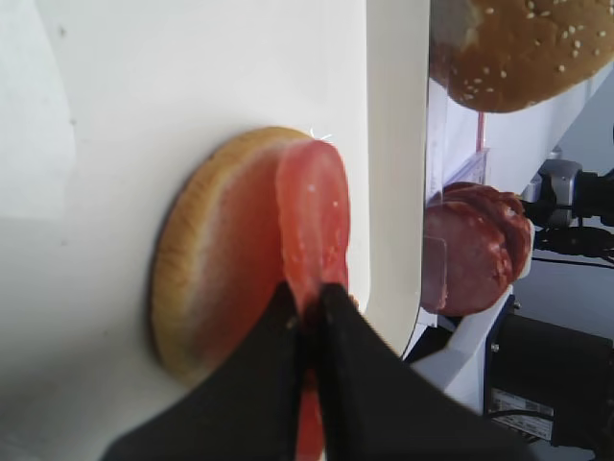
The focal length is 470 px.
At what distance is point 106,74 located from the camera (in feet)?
0.343

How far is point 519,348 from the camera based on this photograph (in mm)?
400

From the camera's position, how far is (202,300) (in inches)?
4.44

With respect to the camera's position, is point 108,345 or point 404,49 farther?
point 404,49

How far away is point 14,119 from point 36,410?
63 millimetres

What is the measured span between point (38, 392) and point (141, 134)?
0.062 metres

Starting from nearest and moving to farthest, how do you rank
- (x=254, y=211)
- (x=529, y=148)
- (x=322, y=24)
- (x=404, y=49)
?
1. (x=254, y=211)
2. (x=322, y=24)
3. (x=404, y=49)
4. (x=529, y=148)

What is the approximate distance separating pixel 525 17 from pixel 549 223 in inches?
30.61

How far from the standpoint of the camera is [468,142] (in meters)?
0.347

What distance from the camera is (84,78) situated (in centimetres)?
10.1

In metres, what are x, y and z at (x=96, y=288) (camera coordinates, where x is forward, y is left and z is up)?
(0.111, 0.050, -0.019)

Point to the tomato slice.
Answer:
(311,216)

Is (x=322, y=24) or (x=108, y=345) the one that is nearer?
(x=108, y=345)

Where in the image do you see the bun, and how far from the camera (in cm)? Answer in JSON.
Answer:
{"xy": [207, 260], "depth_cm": 11.2}

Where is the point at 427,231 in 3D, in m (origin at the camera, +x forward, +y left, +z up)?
(0.240, -0.061, -0.012)

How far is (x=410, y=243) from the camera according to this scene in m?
0.227

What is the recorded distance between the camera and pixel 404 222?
224 millimetres

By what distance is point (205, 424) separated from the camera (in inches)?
2.38

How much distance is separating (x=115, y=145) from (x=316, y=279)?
56 mm
